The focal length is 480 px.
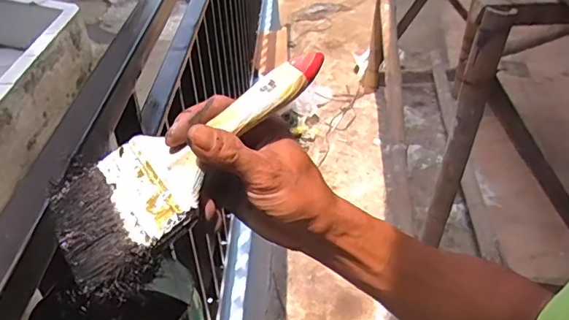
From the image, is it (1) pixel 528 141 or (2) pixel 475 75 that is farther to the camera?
(1) pixel 528 141

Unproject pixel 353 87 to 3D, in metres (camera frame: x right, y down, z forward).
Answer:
(0.415, -0.437, 2.911)

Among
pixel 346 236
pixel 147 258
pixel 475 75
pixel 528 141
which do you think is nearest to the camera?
pixel 147 258

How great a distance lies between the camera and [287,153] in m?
0.333

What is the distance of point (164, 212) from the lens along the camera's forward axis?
283mm

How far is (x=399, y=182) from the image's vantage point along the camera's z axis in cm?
175.6

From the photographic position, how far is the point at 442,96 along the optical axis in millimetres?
2645

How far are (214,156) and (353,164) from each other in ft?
6.944

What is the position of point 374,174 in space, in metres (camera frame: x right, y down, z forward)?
(0.417, 0.066, 2.243)

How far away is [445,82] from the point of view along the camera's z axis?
8.829ft

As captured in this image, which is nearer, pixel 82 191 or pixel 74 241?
pixel 74 241

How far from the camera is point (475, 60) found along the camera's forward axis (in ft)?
3.814

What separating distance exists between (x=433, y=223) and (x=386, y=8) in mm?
953

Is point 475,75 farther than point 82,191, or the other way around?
point 475,75

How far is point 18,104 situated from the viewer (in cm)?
248.8

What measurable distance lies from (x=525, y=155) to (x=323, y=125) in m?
1.303

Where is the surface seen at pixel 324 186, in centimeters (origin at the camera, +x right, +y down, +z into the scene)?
(2.8, 1.9, 34.6)

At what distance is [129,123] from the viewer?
554 millimetres

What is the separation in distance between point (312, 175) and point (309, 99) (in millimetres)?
2294

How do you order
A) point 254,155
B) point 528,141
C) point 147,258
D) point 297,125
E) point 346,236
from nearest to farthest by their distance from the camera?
point 147,258 < point 254,155 < point 346,236 < point 528,141 < point 297,125

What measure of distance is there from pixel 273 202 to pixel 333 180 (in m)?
1.956

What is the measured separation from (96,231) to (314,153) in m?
2.142

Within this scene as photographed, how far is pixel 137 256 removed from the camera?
0.273 metres
